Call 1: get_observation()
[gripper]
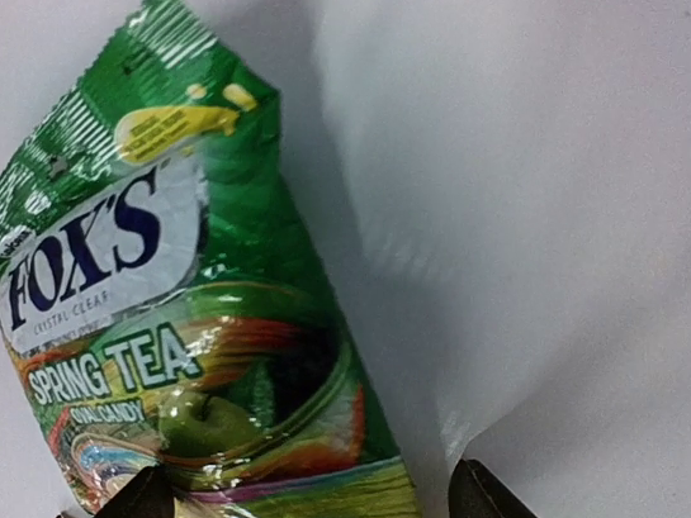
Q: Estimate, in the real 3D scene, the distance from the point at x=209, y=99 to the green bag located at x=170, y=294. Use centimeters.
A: 3.7
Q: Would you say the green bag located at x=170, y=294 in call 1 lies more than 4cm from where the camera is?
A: Yes
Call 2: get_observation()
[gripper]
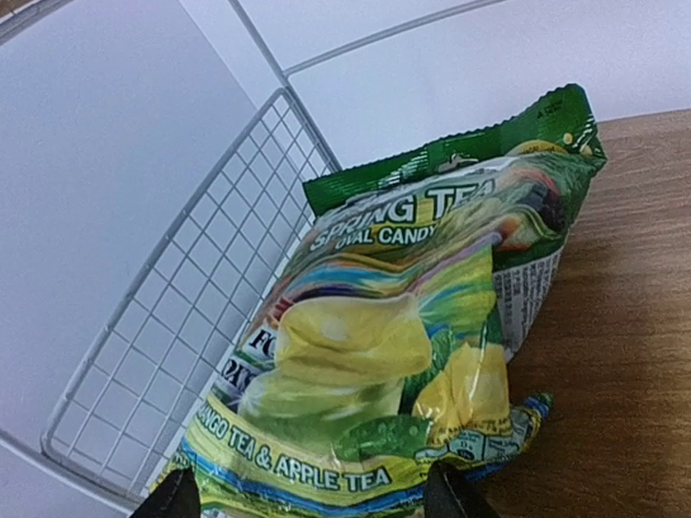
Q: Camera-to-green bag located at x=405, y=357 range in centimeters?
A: 9.5
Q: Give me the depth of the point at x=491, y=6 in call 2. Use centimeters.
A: 39.8
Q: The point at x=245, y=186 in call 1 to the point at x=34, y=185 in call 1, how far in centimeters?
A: 6.6
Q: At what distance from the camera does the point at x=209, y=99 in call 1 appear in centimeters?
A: 7.4
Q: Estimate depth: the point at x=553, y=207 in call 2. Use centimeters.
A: 10.3
